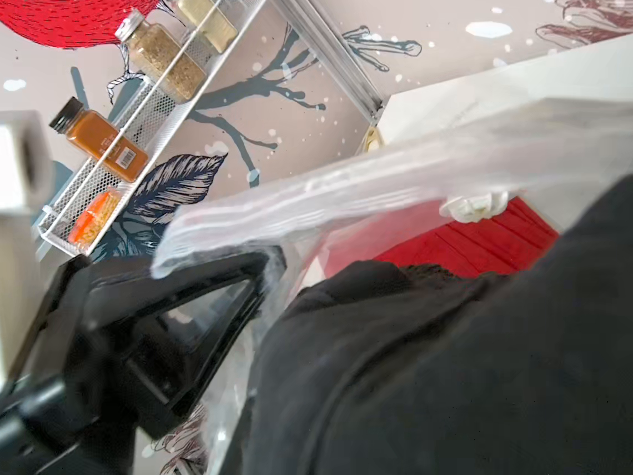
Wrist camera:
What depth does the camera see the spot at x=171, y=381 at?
6.2in

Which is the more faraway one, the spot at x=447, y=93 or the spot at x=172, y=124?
The spot at x=447, y=93

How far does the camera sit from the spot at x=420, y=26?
25.2in

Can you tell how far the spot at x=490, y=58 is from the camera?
24.8in

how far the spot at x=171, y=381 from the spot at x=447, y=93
25.3in

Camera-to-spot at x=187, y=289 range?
6.1in

